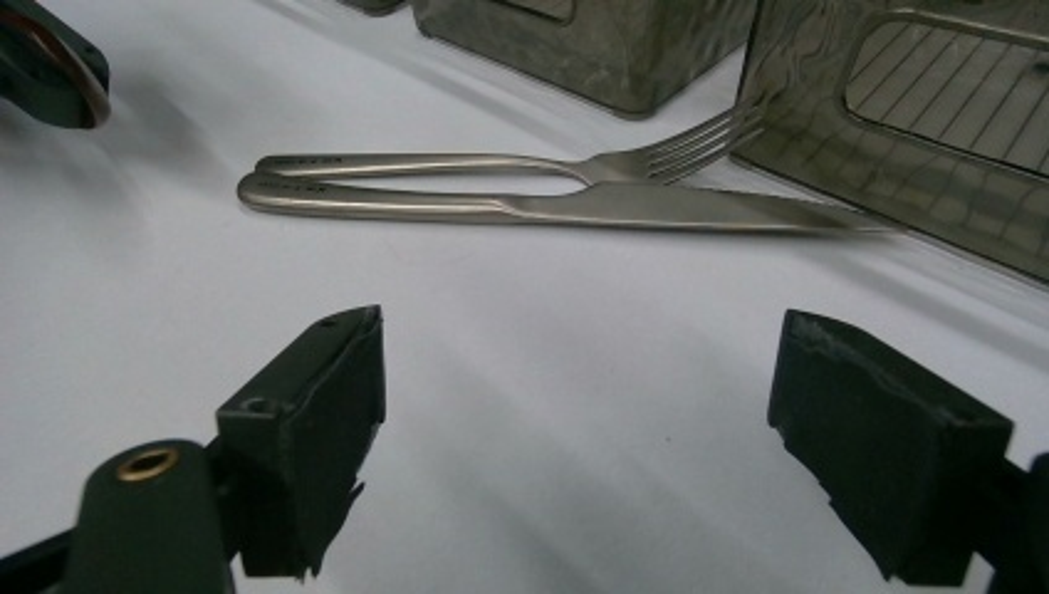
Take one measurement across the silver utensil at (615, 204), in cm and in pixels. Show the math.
Physical span ≈ 21.8 cm
Edge pixels: (238, 192), (859, 213)
Span in the image = √((859 - 238)² + (213 - 192)²) = 621 px
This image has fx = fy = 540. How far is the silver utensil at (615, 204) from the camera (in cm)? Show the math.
Distance from the camera = focal length · physical span / span in the image = 540 · 21.8 / 621 = 19.0 cm
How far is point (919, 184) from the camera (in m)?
0.159
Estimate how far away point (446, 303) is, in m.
0.166
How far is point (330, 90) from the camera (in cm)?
25.9
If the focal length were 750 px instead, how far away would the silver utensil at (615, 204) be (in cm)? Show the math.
Distance from the camera = focal length · physical span / span in the image = 750 · 21.8 / 621 = 26.3 cm
